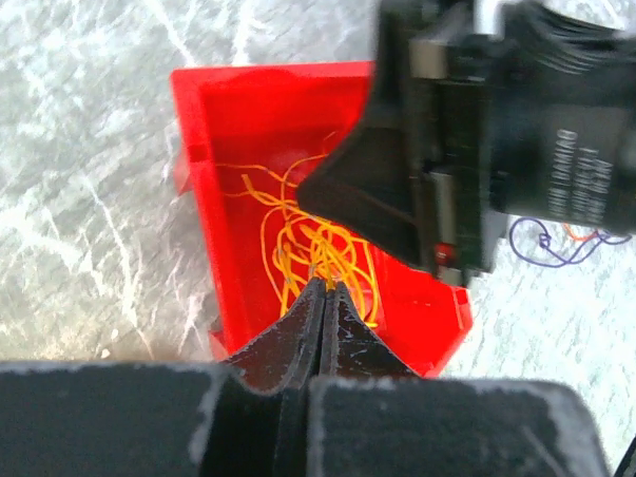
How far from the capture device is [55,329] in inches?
9.22

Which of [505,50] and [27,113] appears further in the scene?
[27,113]

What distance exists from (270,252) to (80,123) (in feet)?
0.392

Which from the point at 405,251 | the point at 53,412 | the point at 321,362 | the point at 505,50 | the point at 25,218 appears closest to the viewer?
the point at 53,412

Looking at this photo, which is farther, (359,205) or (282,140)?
(282,140)

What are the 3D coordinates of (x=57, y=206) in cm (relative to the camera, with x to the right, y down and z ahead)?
(-13.1, -1.6, 23.8)

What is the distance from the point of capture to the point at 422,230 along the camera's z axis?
0.512 ft

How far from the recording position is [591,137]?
0.379 ft

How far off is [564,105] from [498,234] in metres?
0.049

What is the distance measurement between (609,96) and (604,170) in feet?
0.063

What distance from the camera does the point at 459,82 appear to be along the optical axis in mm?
113

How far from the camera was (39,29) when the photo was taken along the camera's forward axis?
0.240 metres

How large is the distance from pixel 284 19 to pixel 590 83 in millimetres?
218

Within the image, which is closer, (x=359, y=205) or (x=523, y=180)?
(x=523, y=180)

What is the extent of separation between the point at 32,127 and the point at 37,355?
0.113 meters

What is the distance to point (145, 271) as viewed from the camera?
0.821ft

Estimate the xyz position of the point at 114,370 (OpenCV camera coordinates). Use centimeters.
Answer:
(-1.5, 1.0, 3.6)

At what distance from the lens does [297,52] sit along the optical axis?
28.9 centimetres

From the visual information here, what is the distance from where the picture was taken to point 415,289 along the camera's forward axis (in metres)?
0.254

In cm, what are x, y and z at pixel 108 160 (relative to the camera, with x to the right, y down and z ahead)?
(-11.0, -4.1, 24.7)

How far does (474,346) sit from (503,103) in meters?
0.237

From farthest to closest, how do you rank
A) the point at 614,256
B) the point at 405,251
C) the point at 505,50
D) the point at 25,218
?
the point at 614,256
the point at 25,218
the point at 405,251
the point at 505,50

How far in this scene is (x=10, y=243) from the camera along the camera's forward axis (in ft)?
0.755
